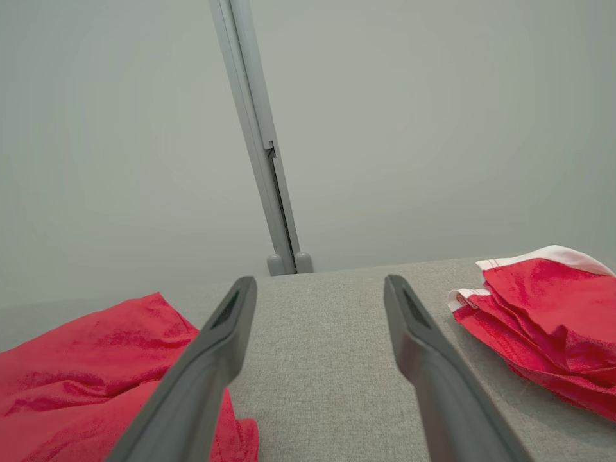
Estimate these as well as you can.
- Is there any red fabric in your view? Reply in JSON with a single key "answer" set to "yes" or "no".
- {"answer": "yes"}
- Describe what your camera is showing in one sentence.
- Two dark gripper fingers reach over a grey textured surface with a bundle of red cloth on the left and a folded red cloth with white edging on the right, in front of a pale grey wall with a vertical metal strip.
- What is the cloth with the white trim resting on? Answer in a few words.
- A grey textured surface
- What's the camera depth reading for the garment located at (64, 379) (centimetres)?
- 22.1 cm.
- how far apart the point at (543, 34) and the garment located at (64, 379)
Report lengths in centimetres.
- 80.9 cm.
